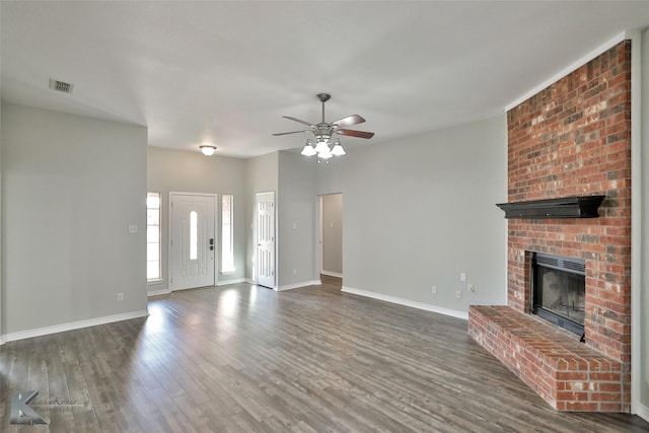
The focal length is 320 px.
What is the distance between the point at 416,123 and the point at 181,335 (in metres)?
4.30

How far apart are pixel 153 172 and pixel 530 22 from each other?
625 centimetres

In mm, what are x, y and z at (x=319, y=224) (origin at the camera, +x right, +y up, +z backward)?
(-103, -182, -7262)

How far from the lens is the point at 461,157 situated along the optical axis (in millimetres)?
4793

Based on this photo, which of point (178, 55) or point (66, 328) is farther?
point (66, 328)

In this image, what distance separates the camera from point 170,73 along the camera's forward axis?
3.07 m

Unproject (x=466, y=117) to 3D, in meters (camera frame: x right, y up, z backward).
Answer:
(1.95, 1.36, -4.43)

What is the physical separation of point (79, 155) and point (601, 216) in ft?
19.2

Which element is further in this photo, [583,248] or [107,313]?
[107,313]

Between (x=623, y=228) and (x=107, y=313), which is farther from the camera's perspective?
(x=107, y=313)

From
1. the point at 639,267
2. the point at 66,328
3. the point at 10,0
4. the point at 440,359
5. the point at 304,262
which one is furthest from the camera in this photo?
the point at 304,262

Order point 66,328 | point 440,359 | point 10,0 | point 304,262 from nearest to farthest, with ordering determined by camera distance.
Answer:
point 10,0 < point 440,359 < point 66,328 < point 304,262

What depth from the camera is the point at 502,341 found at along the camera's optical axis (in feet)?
10.7

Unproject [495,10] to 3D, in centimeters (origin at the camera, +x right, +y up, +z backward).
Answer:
(115, 138, -216)

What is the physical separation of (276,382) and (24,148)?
4.14 meters

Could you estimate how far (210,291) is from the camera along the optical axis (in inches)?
258

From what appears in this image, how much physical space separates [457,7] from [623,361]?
2859mm

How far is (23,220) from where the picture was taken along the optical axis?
12.9ft

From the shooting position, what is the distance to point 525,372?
2.86 meters

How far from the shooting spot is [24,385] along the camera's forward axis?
2.85 metres

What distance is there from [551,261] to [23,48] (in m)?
5.23

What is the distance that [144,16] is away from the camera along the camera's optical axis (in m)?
2.21

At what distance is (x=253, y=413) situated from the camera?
245 cm
